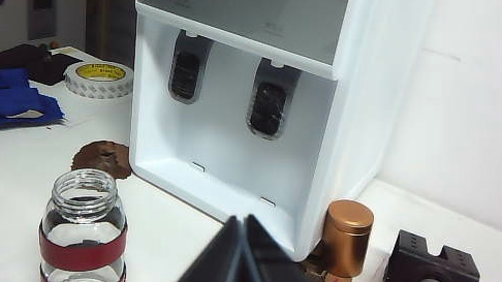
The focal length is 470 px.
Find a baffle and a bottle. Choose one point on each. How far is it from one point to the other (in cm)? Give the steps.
Baffle: pixel (269, 97), depth ≈ 44.6 cm
Bottle: pixel (82, 255), depth ≈ 33.9 cm
Gap across the image ≈ 18.3 cm
Depth gap = 44.6 − 33.9 = 10.7 cm
Total distance = √(gap across the image² + depth gap²) = √(18.3² + 10.7²) = 21.2 cm
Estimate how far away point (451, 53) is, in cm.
58.1
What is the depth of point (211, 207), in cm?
51.2
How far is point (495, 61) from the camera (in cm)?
55.9
